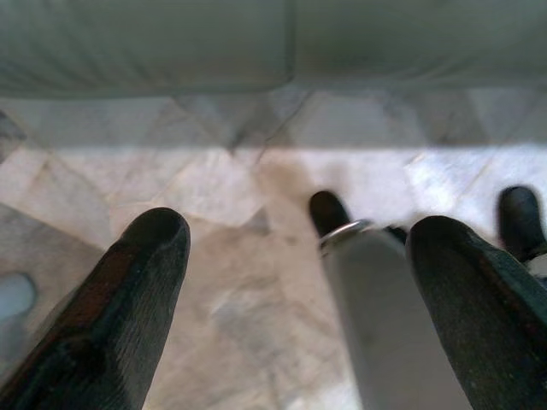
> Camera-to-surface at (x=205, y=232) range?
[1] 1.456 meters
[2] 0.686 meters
2
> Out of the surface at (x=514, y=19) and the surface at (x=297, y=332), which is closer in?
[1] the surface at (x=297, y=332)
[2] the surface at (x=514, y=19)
2
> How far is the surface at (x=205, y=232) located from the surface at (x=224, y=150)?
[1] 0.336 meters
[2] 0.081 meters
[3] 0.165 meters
3
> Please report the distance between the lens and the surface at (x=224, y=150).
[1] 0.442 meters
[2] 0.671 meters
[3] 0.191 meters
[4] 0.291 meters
2
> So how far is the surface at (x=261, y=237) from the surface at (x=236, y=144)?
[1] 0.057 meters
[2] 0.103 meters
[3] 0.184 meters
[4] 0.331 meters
3
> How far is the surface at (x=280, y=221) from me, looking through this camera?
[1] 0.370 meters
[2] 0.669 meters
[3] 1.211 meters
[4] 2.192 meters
2
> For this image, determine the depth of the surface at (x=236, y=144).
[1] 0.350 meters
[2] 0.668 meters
2
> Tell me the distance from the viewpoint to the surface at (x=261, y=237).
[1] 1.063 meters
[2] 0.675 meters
2
